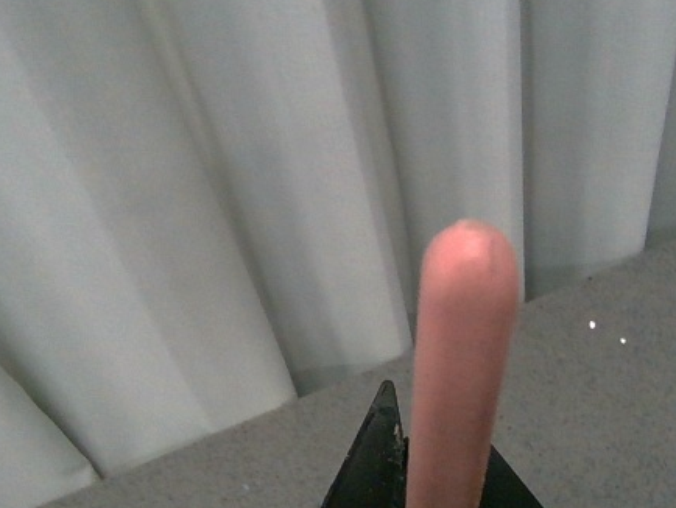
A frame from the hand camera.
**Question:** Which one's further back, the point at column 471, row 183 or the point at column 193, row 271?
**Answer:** the point at column 471, row 183

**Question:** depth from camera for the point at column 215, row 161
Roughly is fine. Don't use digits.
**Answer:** forty-two centimetres

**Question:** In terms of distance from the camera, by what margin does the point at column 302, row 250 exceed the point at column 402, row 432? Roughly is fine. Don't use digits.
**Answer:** thirty-eight centimetres

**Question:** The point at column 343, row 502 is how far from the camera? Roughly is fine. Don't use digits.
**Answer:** seven centimetres

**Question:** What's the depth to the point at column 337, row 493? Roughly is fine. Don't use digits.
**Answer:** seven centimetres

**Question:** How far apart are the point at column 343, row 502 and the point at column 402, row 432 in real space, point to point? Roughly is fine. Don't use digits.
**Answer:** two centimetres

